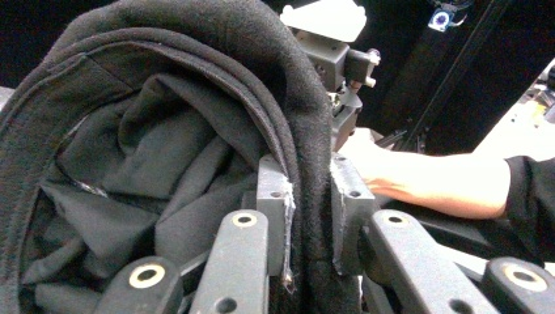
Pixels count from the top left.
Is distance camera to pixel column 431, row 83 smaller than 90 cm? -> No
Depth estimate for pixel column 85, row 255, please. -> 15.8 cm
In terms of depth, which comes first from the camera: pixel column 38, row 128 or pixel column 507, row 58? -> Pixel column 38, row 128
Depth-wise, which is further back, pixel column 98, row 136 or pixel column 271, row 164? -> Pixel column 98, row 136
